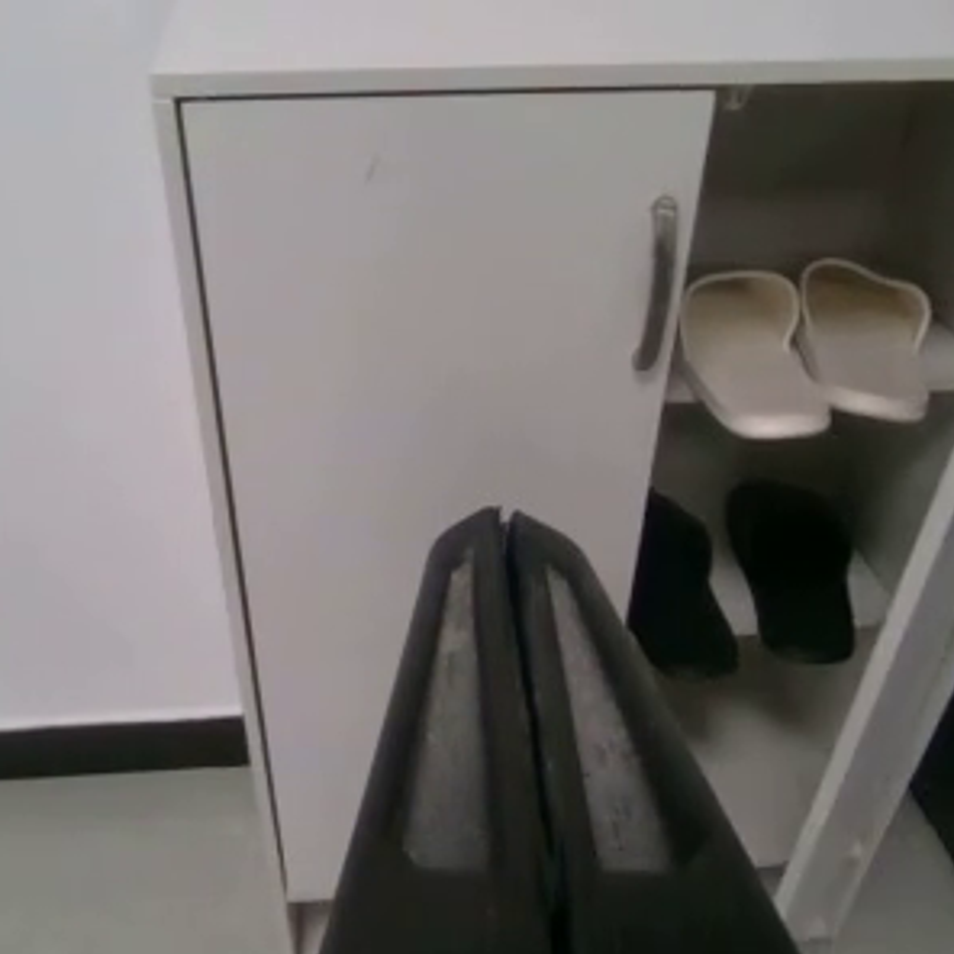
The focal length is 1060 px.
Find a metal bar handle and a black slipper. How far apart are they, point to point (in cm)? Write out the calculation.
Metal bar handle: at (662, 207), depth ~ 48.7 cm
Black slipper: at (791, 543), depth ~ 81.5 cm
Difference in the image plane ~ 22.4 cm
Depth difference = 81.5 - 48.7 = 32.8 cm
Distance = sqrt(difference in the image plane**2 + depth difference**2) = sqrt(22.4**2 + 32.8**2) = 39.7 cm
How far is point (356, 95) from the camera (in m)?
0.44
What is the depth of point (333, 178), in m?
0.46
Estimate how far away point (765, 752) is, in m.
0.94
